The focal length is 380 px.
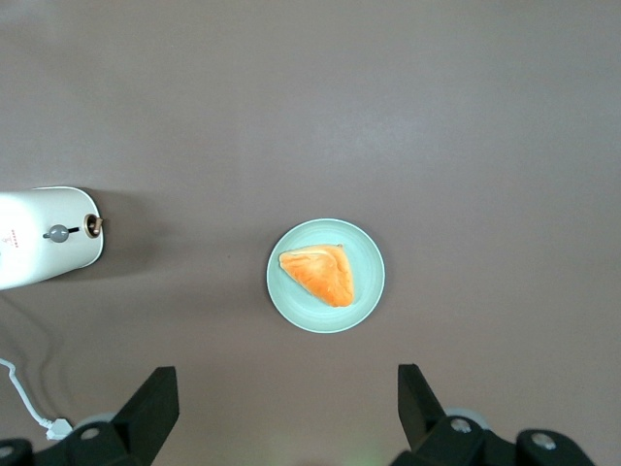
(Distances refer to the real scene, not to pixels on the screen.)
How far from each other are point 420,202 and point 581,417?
1.712 ft

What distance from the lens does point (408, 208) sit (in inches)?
25.17

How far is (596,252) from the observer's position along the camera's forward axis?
657mm

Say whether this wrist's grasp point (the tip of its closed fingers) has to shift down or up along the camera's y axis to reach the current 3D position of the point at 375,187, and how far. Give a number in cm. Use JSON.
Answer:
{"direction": "up", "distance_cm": 13.1}

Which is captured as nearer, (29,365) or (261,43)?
(261,43)

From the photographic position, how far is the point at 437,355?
0.678 metres

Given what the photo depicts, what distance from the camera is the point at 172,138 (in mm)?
615

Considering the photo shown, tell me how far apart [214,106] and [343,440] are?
25.25 inches

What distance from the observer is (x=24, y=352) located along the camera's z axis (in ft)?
2.171

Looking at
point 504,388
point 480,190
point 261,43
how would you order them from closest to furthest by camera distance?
point 261,43 < point 480,190 < point 504,388

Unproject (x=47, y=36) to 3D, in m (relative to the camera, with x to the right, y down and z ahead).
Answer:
(-0.427, -0.315, 0.591)

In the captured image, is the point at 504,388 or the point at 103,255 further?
the point at 504,388

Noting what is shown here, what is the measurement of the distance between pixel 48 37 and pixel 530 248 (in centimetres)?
87.5

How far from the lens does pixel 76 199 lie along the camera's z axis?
0.576m

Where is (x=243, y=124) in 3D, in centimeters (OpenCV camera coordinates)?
(-11.8, -18.0, 61.5)

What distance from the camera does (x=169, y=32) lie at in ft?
1.946

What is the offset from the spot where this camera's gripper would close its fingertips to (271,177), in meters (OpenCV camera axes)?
(-0.063, -0.148, 0.472)

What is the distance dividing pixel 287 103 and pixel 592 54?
508 millimetres

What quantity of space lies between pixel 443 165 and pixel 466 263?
0.176 m

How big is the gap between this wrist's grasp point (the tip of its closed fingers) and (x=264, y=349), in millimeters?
543

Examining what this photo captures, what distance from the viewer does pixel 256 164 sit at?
62.4 centimetres

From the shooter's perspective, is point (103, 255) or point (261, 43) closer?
point (261, 43)

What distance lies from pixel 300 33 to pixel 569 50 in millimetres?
442

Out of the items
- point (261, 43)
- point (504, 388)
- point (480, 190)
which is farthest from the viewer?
point (504, 388)

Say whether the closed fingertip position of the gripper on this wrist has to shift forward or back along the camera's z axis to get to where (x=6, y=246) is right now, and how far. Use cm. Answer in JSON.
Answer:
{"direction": "forward", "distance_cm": 31.9}

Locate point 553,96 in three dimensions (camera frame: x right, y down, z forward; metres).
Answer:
(0.399, -0.229, 0.618)

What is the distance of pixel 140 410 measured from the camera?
0.356 ft
